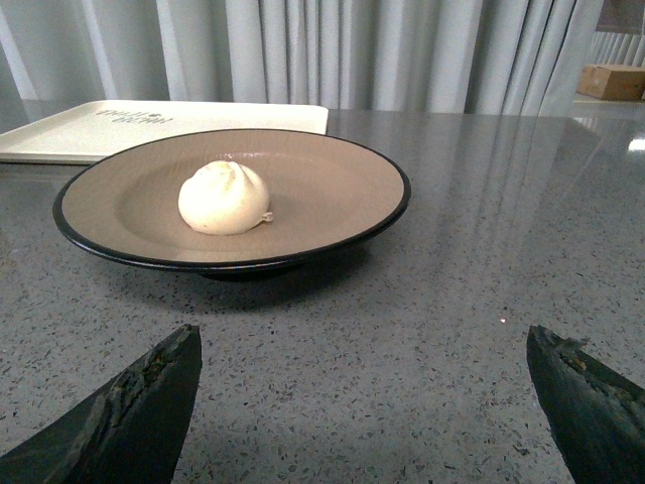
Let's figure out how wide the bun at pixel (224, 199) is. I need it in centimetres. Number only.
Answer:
6
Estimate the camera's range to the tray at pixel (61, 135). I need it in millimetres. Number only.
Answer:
521
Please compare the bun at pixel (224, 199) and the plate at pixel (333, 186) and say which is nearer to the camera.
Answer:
bun
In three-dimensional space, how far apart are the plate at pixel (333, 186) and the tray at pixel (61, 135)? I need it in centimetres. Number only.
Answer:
42
